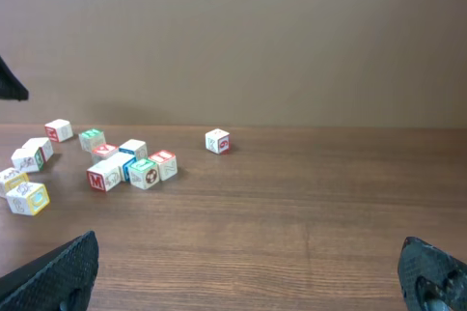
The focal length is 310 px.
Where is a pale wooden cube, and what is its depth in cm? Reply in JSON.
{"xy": [27, 197], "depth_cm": 37.4}
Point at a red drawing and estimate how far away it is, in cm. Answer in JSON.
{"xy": [96, 180], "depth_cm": 42.8}
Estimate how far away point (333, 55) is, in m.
0.582
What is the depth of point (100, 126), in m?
0.634
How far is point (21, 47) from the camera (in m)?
0.580
